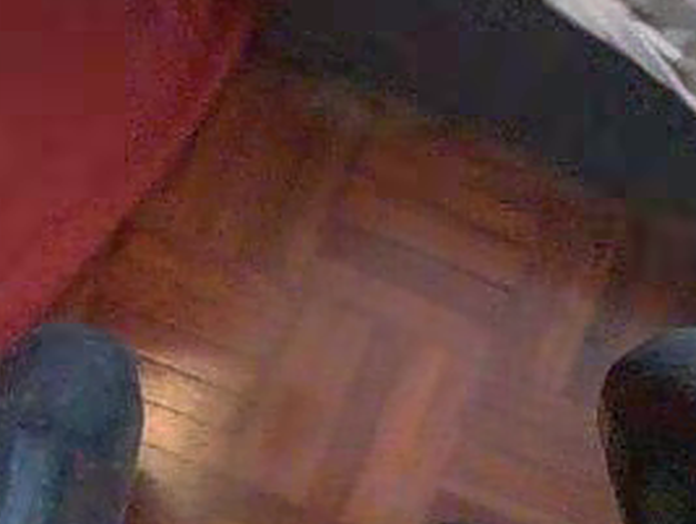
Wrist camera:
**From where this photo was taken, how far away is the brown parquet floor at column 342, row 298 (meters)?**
roughly 0.670 meters

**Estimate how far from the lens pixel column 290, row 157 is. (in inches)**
roughly 26.7 inches

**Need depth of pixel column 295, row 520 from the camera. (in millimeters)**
roughly 649 millimeters

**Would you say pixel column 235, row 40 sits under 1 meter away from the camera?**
yep

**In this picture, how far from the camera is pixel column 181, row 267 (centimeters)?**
roughly 66.8 centimeters

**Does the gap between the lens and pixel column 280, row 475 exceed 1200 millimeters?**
nope

